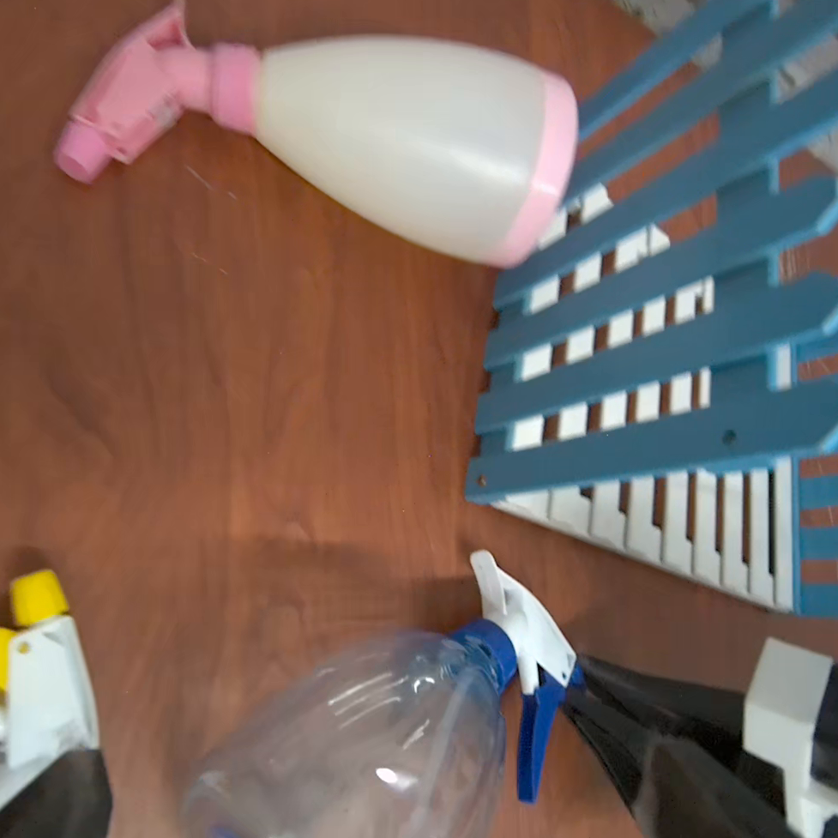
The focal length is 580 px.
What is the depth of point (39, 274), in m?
0.22
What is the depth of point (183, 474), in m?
0.23
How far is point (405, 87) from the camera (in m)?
0.24
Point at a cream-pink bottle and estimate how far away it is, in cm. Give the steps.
Pixel: (432, 131)
Opposite edges: (94, 76), (569, 173)
Span in pixels = √((569 - 94)² + (173 - 76)²) = 485 px
Actual span ≈ 19.8 cm
Depth = focal length × actual span / span in pixels = 580 × 19.8 / 485 = 23.7 cm
